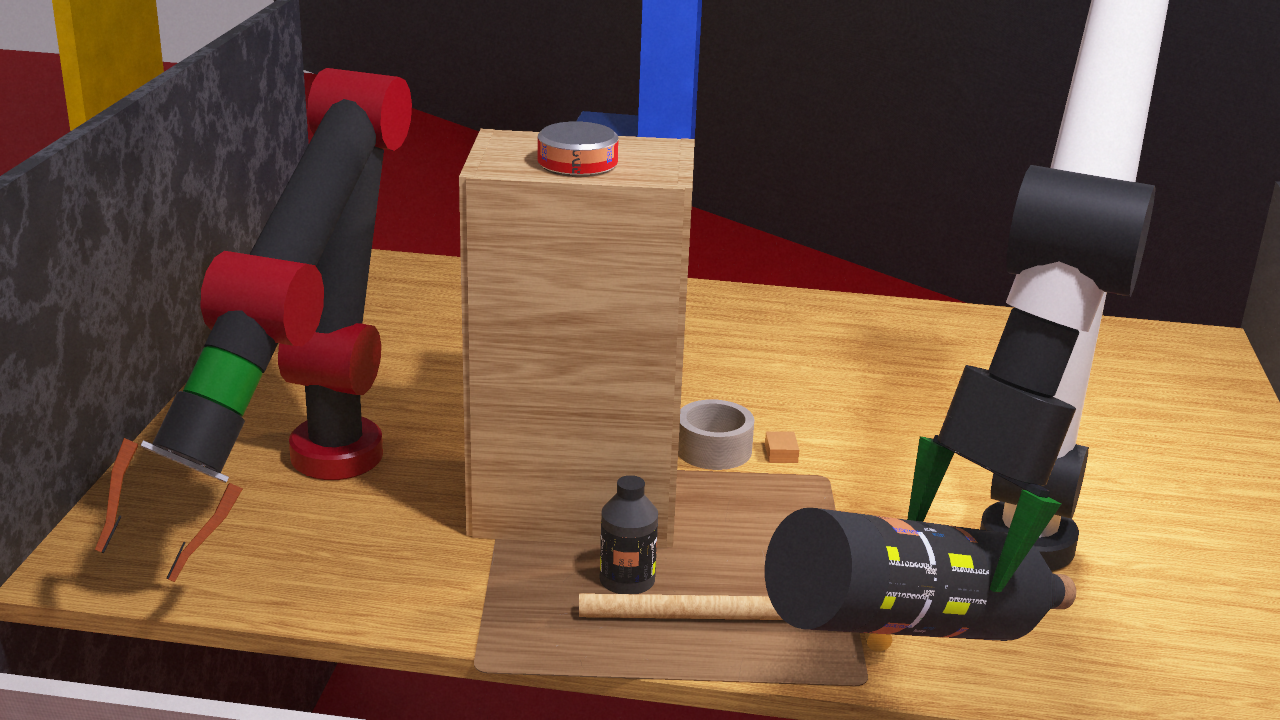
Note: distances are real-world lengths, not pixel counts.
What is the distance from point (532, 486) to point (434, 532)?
0.138 metres

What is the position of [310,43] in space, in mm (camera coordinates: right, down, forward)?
(-1391, -1336, 6328)

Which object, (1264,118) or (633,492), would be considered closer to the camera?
(633,492)

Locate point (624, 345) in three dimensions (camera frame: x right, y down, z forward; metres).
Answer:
(-0.017, -0.016, 1.617)

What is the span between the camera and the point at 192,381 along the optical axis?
4.944 ft

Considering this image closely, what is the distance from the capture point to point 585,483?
1.698 m

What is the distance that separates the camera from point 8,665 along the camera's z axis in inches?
65.20

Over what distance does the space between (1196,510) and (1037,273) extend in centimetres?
86.2

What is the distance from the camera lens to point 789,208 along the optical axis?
4.839 metres

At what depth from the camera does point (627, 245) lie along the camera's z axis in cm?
156.5

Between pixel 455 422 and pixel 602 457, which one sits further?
pixel 455 422

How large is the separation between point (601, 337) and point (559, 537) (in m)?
0.263

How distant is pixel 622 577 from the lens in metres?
1.638

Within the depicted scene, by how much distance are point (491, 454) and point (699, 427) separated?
0.370m

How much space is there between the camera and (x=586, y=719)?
9.048ft

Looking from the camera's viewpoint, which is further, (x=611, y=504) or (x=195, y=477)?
(x=195, y=477)

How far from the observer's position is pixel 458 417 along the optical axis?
1.994 metres
